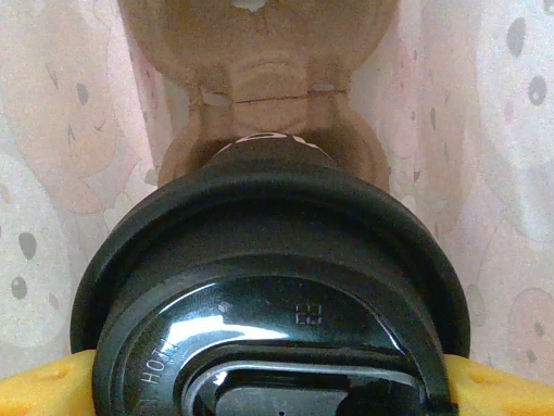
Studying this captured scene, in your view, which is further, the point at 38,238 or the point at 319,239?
the point at 38,238

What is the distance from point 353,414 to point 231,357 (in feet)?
0.08

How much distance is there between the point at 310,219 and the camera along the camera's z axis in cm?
7.8

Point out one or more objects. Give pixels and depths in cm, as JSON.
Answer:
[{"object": "takeout coffee", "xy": [269, 276], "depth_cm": 7.0}]

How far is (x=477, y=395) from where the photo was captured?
0.236 feet

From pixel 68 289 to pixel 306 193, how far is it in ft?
0.24

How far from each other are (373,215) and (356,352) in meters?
0.03

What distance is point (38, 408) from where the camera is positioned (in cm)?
6.6

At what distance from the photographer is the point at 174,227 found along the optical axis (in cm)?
8.2

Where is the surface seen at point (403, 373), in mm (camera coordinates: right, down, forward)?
(22, 28, 73)

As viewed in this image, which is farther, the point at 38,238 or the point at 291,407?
the point at 38,238

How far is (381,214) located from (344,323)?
0.02 meters

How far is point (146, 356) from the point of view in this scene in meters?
0.07

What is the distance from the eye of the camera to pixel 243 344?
7.3 cm

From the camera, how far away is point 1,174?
93 mm

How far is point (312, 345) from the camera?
2.87 inches

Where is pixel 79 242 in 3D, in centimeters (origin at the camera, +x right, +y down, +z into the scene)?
(-5.6, 1.0, 12.0)
